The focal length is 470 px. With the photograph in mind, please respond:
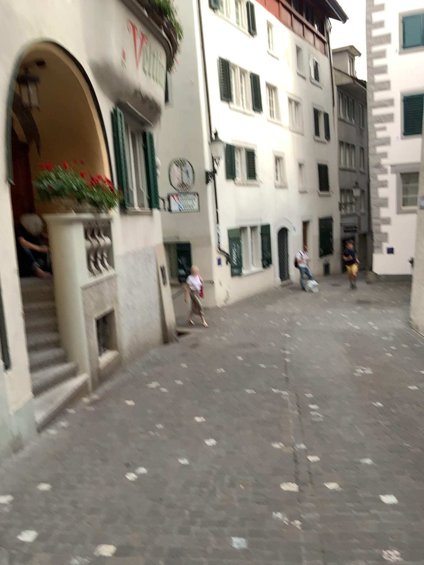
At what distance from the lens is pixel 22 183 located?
4.83 m

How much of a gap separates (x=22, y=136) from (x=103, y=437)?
3.07 meters

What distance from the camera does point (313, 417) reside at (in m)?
4.74

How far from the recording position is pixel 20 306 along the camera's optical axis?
4.40 m

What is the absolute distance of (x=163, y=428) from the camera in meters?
4.60

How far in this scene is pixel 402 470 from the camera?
3.49 m

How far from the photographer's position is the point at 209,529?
281cm

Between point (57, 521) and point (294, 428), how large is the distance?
2336 millimetres

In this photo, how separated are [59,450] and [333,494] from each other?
2.32m

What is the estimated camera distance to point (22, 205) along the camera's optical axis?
4.93 metres

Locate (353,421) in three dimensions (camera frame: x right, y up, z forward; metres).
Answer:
(1.35, -1.35, 4.54)

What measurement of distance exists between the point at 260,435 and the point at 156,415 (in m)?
1.21

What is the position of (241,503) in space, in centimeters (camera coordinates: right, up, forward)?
(18, -148, 313)

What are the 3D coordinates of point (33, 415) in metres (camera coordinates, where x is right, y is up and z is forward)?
(-1.73, -1.29, 4.55)

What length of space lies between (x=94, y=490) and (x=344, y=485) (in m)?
1.75

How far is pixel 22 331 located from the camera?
4.34m

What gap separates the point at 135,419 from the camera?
487cm
